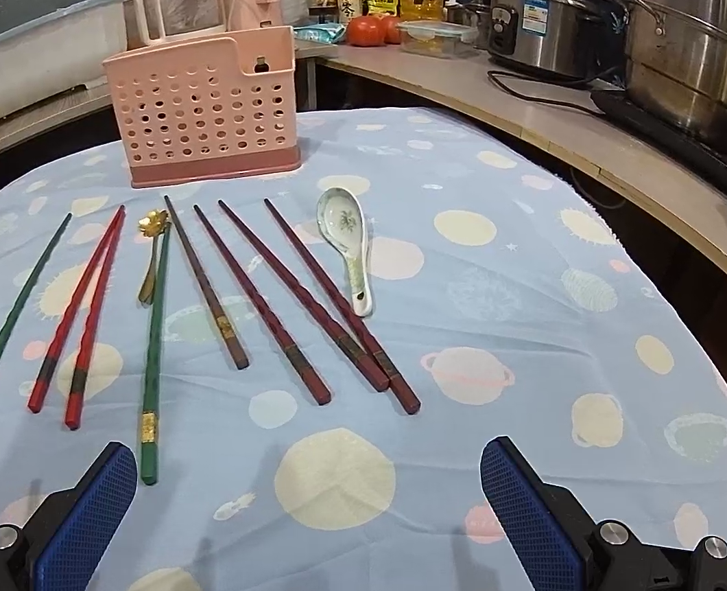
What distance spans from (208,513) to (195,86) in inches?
14.05

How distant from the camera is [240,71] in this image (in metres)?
0.341

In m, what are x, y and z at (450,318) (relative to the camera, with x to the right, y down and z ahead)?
(0.054, 0.013, 0.260)

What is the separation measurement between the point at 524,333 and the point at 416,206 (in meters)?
0.157

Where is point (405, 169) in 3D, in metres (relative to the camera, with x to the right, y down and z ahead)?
(0.045, -0.128, 0.419)

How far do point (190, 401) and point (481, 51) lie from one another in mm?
1078

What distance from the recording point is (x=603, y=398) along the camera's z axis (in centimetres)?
21.6

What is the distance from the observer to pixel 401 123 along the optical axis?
54.4 centimetres

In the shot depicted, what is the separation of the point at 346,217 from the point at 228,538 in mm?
237

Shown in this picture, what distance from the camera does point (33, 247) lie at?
1.034 ft

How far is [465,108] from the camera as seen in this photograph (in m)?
0.537

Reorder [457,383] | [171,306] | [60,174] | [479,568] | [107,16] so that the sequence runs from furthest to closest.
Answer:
[107,16]
[60,174]
[171,306]
[457,383]
[479,568]

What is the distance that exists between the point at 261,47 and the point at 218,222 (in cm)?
20.3

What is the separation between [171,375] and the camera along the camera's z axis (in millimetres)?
218

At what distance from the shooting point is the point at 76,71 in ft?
1.851

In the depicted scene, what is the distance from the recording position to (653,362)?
23.9 centimetres

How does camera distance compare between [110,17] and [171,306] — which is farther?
[110,17]

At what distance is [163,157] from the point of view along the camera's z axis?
1.257 feet

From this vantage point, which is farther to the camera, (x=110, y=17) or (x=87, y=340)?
(x=110, y=17)

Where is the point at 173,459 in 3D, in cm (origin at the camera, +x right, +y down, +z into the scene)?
(-9.0, 7.8, 17.9)

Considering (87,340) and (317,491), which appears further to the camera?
(87,340)

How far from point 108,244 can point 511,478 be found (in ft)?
1.151

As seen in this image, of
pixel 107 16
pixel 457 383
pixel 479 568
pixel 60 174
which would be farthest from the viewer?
pixel 107 16
